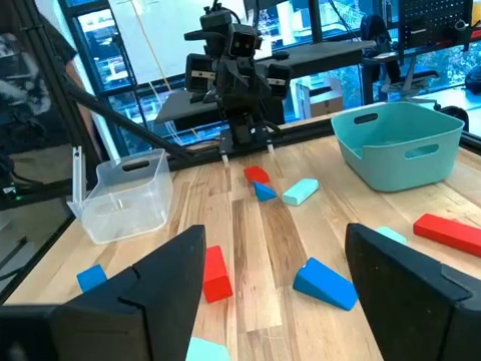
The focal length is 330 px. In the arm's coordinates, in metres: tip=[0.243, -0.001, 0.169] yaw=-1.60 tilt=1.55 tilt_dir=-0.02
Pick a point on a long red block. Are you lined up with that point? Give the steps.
Long red block: pixel (475, 241)
Going straight down, the gripper lands: below the picture
Offset right in the picture ≈ 0.192 m
Offset up in the picture ≈ 0.190 m
Picture right, in the arm's axes = (cos(yaw), sin(yaw)) = (cos(-1.60), sin(-1.60)) = (-0.029, -1.000)
Picture up, in the arm's axes = (-sin(yaw), cos(yaw)) = (1.000, -0.029)
Move = offset right × picture right + offset up × picture up = 0.192 × (-0.029, -1.000) + 0.190 × (1.000, -0.029) = (0.184, -0.198) m
New position = tip + move = (0.243, -0.001) + (0.184, -0.198) = (0.427, -0.199) m
Distance to move = √(0.184² + (-0.198)²) = 0.270 m
Lined up (within 0.02 m)? 0.270 ≥ 0.02, so no
